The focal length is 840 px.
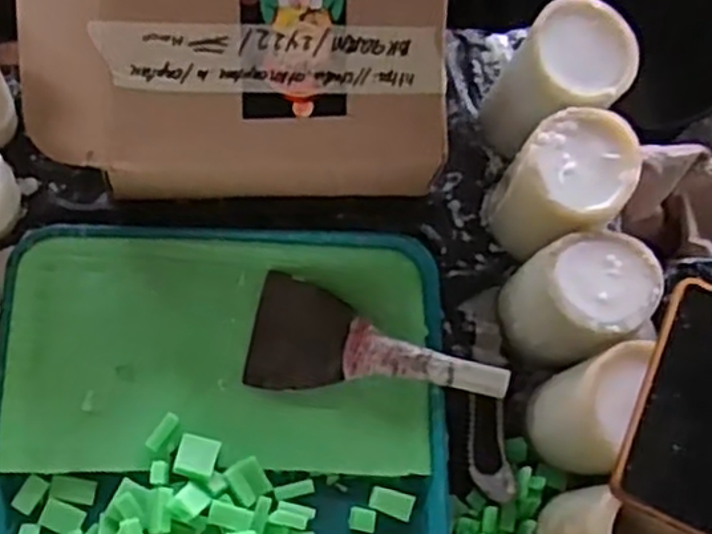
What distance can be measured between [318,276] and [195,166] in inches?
5.12

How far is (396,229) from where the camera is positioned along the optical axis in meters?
0.703

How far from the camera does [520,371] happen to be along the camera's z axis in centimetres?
68.7

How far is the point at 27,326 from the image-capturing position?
0.618 metres

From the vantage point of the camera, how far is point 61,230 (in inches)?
25.71

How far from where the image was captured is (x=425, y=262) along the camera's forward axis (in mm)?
693

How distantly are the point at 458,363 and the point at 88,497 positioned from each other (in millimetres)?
298

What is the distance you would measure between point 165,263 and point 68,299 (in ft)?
0.267

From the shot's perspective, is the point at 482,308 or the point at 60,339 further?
the point at 482,308

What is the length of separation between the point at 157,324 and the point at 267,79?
20.4 cm

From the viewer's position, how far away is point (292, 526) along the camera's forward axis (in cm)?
61.2

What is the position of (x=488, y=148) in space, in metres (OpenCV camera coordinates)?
(0.106, -0.098, 0.744)

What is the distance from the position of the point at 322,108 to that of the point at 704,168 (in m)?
0.670

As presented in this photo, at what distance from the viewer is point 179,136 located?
0.624 metres

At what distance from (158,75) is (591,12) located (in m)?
0.323

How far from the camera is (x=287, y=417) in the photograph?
2.113 ft

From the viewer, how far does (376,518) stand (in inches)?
24.76

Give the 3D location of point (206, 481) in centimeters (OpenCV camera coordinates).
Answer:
(-11.1, 15.7, 59.8)

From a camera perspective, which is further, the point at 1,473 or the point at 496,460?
the point at 496,460

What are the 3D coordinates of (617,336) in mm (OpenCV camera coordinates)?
(171, 49, 600)
